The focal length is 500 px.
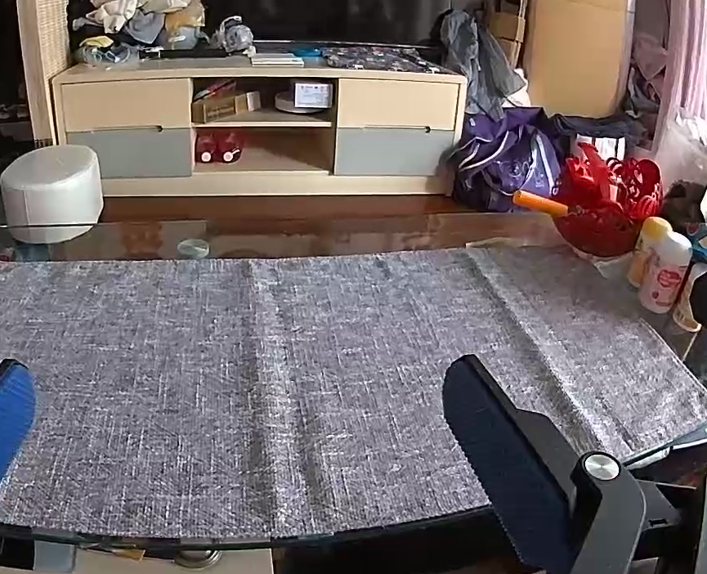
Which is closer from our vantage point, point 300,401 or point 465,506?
point 465,506

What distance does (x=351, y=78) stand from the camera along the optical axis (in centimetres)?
161.0

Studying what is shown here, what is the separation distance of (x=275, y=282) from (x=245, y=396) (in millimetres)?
199

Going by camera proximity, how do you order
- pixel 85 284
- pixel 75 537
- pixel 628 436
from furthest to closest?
pixel 85 284 > pixel 628 436 > pixel 75 537

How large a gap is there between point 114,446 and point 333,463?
18.2 cm

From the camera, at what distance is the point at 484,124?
73.07 inches

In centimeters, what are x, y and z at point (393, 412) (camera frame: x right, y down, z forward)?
(4.0, 11.6, 45.7)

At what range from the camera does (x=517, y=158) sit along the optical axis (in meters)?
1.792

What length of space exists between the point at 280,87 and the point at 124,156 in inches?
24.91

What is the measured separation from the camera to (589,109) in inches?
74.13

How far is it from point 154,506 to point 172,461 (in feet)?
0.156

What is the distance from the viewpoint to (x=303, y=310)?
0.575 metres

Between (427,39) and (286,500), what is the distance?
2.053 metres

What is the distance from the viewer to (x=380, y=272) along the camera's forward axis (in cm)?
66.2

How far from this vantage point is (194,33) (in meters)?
1.665

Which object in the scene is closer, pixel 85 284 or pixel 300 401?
pixel 300 401

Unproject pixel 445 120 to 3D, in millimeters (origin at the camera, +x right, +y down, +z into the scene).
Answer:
(357, -595, 1769)

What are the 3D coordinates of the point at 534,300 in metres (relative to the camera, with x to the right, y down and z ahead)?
(0.241, 0.023, 0.637)

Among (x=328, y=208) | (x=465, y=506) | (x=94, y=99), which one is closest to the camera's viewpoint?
(x=465, y=506)

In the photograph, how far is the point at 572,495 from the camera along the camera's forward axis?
77 mm

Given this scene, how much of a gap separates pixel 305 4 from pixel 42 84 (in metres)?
1.075

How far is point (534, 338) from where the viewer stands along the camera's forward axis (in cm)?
56.8

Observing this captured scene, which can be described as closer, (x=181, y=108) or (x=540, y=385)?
(x=540, y=385)
